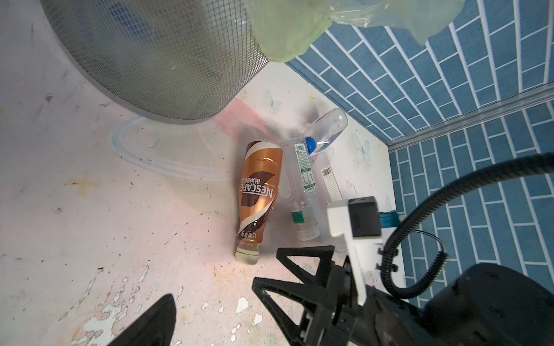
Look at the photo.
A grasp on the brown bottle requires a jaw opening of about 2in.
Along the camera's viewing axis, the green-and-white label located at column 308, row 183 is 13in out.
